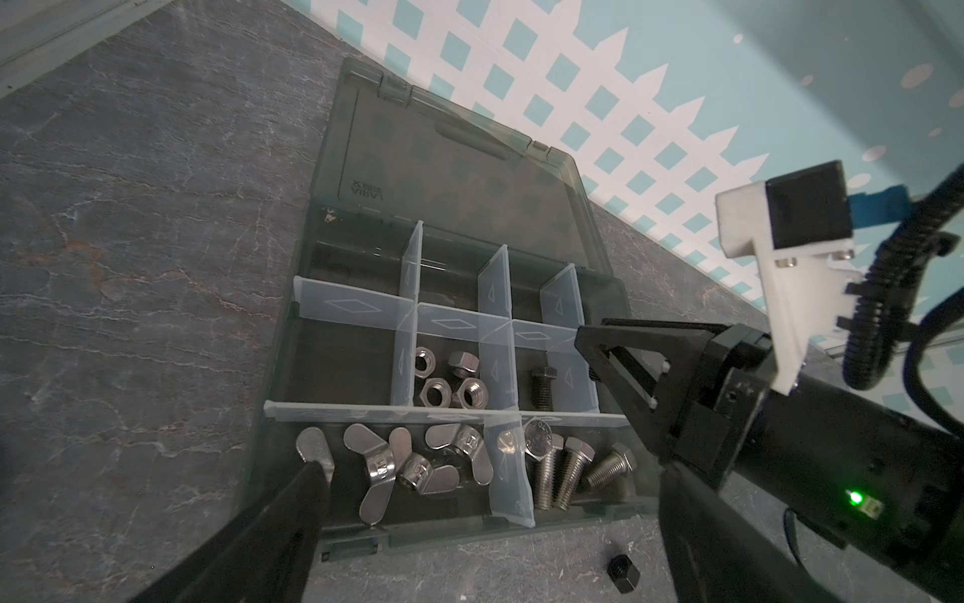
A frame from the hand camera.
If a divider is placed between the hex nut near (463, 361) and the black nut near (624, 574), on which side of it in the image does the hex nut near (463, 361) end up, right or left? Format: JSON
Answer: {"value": "left"}
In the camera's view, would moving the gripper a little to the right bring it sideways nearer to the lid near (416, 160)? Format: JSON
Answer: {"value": "no"}
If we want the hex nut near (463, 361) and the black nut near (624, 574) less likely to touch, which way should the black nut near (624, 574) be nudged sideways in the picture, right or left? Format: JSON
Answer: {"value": "right"}
